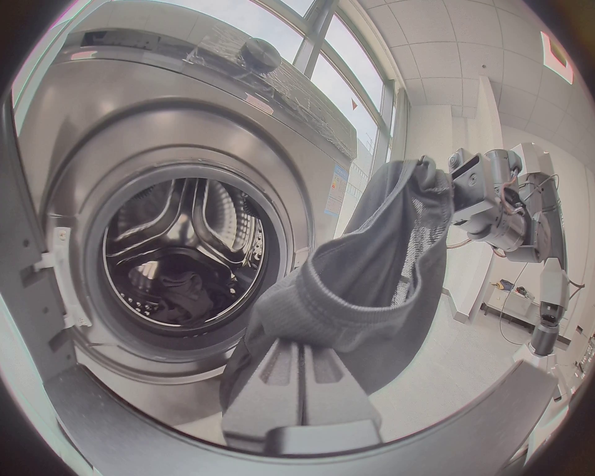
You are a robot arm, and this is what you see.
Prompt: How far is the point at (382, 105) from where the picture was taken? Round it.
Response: 162cm

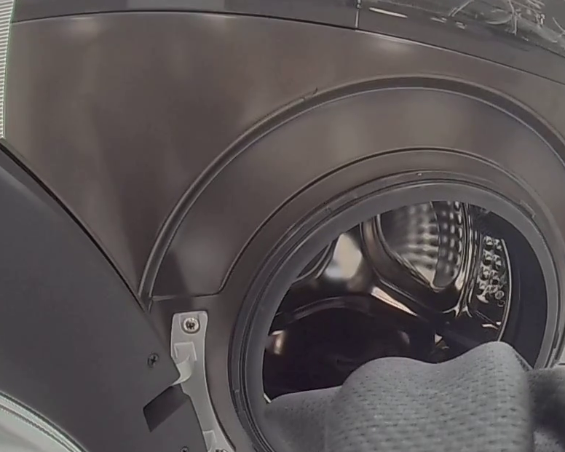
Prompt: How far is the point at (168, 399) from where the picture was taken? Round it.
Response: 22cm

